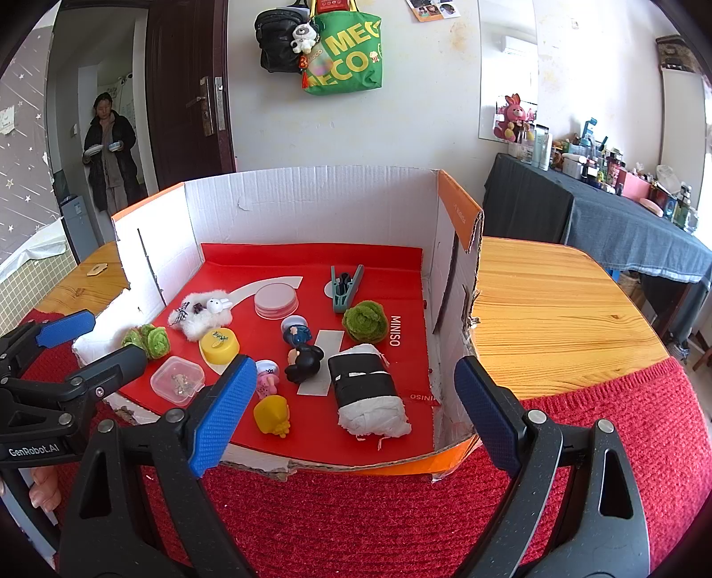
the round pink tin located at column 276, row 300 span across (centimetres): 4
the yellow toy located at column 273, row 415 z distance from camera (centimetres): 13
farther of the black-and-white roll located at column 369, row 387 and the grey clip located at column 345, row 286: grey clip
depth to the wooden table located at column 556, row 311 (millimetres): 229
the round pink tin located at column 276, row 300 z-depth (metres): 0.23
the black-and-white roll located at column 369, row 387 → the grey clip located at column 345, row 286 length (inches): 5
